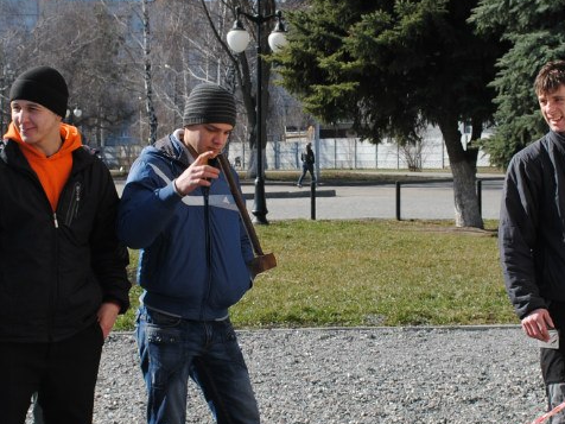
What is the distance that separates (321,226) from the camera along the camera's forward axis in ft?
68.0

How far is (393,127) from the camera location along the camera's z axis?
22762mm

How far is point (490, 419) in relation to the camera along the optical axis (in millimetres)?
6676

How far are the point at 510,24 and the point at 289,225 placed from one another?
5370mm

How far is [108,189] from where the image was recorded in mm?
4337

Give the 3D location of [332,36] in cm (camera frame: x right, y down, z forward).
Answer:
(99, -345, 2229)

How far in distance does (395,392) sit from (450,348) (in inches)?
60.7

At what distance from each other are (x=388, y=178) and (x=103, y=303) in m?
44.0

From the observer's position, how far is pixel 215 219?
451cm

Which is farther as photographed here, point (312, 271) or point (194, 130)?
point (312, 271)

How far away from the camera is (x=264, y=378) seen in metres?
7.91

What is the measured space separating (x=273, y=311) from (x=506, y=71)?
32.1 ft

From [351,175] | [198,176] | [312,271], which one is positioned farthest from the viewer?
[351,175]

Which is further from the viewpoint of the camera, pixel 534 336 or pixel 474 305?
pixel 474 305

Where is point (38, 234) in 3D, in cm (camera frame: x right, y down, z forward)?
(-88, 8, 411)

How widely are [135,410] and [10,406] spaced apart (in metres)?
2.84

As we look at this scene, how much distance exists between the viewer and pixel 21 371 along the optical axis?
4128mm

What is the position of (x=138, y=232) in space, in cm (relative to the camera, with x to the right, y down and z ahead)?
(-54, 7, 426)

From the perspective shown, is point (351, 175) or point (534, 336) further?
point (351, 175)

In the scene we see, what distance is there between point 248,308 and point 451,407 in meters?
3.87

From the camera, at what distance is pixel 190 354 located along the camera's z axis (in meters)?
4.51

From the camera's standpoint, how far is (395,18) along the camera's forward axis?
2120 centimetres

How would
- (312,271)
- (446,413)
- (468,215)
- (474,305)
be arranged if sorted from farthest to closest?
(468,215) > (312,271) > (474,305) > (446,413)
